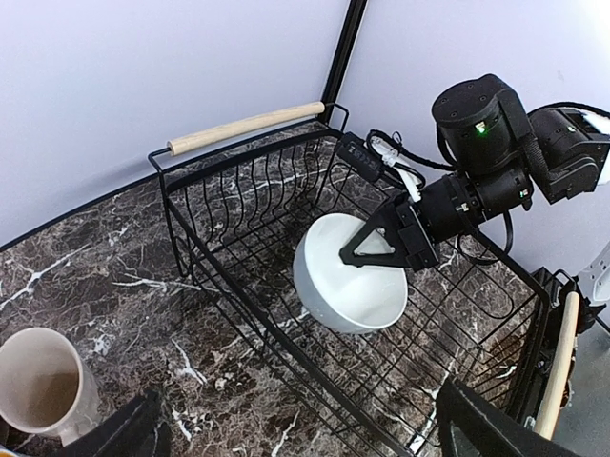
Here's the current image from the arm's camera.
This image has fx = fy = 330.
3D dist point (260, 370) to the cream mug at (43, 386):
254 mm.
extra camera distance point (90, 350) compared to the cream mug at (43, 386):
98 mm.
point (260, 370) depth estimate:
374 mm.
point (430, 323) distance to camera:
472 mm.
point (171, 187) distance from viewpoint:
343 mm.
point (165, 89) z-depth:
503 mm.
